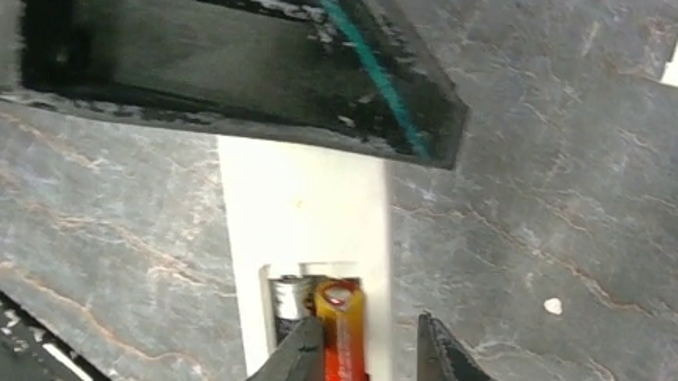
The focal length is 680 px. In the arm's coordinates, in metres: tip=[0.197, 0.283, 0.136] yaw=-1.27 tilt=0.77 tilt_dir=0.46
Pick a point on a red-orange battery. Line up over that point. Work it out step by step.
Red-orange battery: pixel (341, 303)
Spot straight below the gripper: (374, 328)
Error right in the image ≈ -0.007 m
Error up in the image ≈ 0.006 m
Image right, in the arm's axes = (cos(yaw), sin(yaw)) = (cos(-1.27), sin(-1.27)) = (0.296, -0.955)
Image up, in the arm's axes = (-sin(yaw), cos(yaw)) = (0.955, 0.296)
Move = error right × image right + error up × image up = -0.007 × (0.296, -0.955) + 0.006 × (0.955, 0.296) = (0.004, 0.008) m
Target = tip + move = (0.197, 0.283) + (0.004, 0.008) = (0.201, 0.291) m
Distance to move = √(0.004² + 0.008²) = 0.009 m
Lined up before moving (within 0.02 m)? 0.009 < 0.02, so yes
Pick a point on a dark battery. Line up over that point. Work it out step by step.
Dark battery: pixel (291, 288)
Spot straight below the gripper: (374, 328)
Error right in the image ≈ -0.019 m
Error up in the image ≈ 0.010 m
Image right, in the arm's axes = (cos(yaw), sin(yaw)) = (cos(-1.27), sin(-1.27)) = (0.296, -0.955)
Image up, in the arm's axes = (-sin(yaw), cos(yaw)) = (0.955, 0.296)
Move = error right × image right + error up × image up = -0.019 × (0.296, -0.955) + 0.010 × (0.955, 0.296) = (0.004, 0.021) m
Target = tip + move = (0.197, 0.283) + (0.004, 0.021) = (0.201, 0.304) m
Distance to move = √(0.004² + 0.021²) = 0.021 m
Lined up before moving (within 0.02 m)? 0.021 ≥ 0.02, so no
